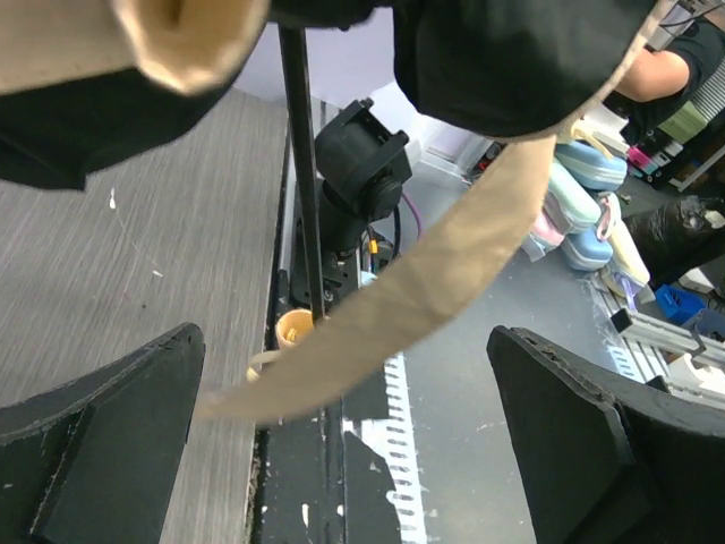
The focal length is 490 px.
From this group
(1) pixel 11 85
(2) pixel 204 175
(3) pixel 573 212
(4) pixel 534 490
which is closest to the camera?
(1) pixel 11 85

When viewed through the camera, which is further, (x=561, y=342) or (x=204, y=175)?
(x=561, y=342)

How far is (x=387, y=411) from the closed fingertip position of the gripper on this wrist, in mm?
293

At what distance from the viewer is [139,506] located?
4.04 inches

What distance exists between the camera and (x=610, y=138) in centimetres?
124.9

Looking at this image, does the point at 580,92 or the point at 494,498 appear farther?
the point at 494,498

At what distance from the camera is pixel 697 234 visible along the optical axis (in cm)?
271.1

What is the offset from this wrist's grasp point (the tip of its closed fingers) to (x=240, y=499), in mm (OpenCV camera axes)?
(-79, 132, 175)

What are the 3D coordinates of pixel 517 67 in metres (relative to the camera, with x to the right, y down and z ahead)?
(0.025, -0.033, 0.078)

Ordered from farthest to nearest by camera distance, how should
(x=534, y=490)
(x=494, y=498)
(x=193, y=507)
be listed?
(x=494, y=498) > (x=193, y=507) > (x=534, y=490)

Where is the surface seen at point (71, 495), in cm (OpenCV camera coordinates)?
(-4.7, 3.6, 7.8)

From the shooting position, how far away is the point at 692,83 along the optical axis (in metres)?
1.067

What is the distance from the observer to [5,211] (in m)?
0.380

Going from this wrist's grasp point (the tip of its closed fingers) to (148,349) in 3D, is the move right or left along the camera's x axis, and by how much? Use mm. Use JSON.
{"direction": "left", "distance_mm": 50}

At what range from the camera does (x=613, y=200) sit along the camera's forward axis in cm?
76.1

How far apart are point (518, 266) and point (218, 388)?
474mm

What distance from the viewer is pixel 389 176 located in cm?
43.3

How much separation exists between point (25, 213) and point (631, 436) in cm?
44.6

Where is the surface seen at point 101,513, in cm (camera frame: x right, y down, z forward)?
(-4.7, 4.3, 8.7)

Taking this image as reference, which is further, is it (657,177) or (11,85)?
(657,177)

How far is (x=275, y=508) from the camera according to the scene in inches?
12.97

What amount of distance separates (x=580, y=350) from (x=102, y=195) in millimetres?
575

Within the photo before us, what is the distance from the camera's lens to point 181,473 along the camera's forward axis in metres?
0.317

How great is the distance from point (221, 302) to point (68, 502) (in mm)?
352

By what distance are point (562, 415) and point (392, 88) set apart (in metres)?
0.379

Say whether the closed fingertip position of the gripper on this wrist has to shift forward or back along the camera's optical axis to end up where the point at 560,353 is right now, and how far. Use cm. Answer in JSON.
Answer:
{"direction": "back", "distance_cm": 3.5}

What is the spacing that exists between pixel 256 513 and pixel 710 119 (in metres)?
4.779
